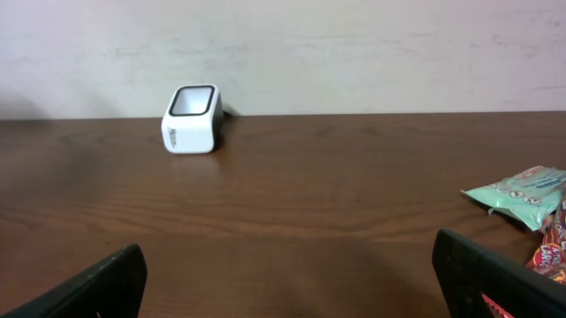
(1) Need the closer of the spot at pixel [527, 146] and the teal packet @ [522, 189] to the camera.
Solution: The teal packet @ [522, 189] is in front.
(2) Which of these is closer to the viewer: the spot at pixel [172, 127] or the spot at pixel [538, 112]?
Solution: The spot at pixel [172, 127].
(3) What's the spatial distance between the spot at pixel [363, 95] and the scanner @ [190, 119]?
Solution: 34.1 cm
